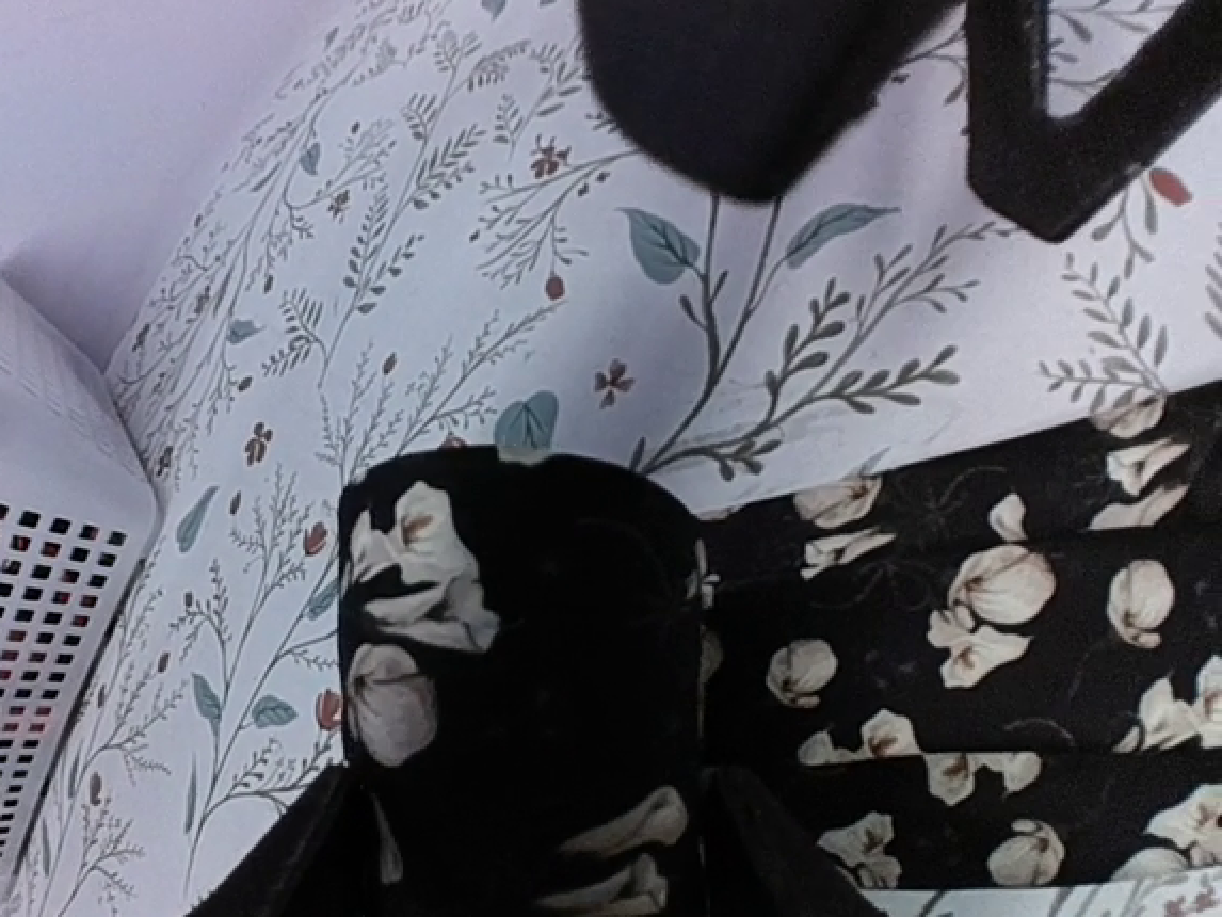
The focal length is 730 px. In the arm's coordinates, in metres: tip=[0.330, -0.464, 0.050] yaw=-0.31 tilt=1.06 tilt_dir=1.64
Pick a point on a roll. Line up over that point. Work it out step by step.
Roll: pixel (519, 681)
Where the gripper would land: (536, 801)
Gap right in the image ≈ 0.017 m, after correcting for the viewing angle (in raw pixels, the point is left of the landing spot)
Gap up in the image ≈ 0.014 m
Image right, in the arm's axes = (cos(yaw), sin(yaw)) = (cos(-0.31), sin(-0.31)) = (0.952, -0.305)
Image up, in the arm's axes = (-sin(yaw), cos(yaw)) = (0.305, 0.952)
Move = gap right * image right + gap up * image up = 0.017 * (0.952, -0.305) + 0.014 * (0.305, 0.952) = (0.020, 0.008) m
Goal = tip + move = (0.330, -0.464) + (0.020, 0.008) = (0.350, -0.456) m
Length of the move = sqrt(0.020^2 + 0.008^2) = 0.022 m
Lined up before the move (within 0.02 m)? 0.022 >= 0.02, so no
